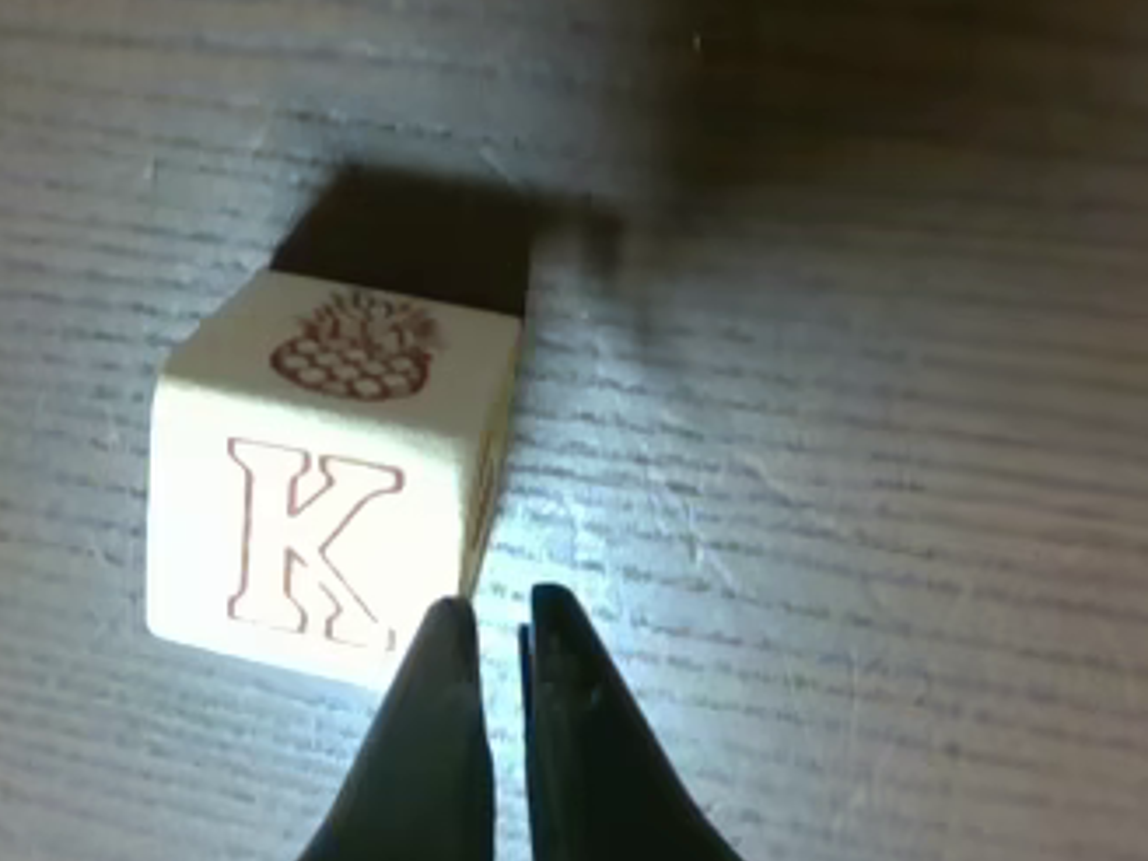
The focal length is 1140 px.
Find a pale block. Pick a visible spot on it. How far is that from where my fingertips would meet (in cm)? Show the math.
Where the fingertips would meet: at (466, 688), depth ~ 9.5 cm
Pale block: at (334, 386), depth ~ 10.7 cm
Forward = object depth - fingertip depth = 10.7 - 9.5 = 1.2 cm
Right of the fingertips ~ -1.2 cm
Down from the fingertips ~ -2.4 cm
Straight-line distance = sqrt(forward**2 + right**2 + down**2) = sqrt(1.2**2 + (-1.2)**2 + (-2.4)**2) = 2.9 cm
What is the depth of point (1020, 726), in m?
0.13
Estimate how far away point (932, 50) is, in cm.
11.1
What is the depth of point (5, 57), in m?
0.13
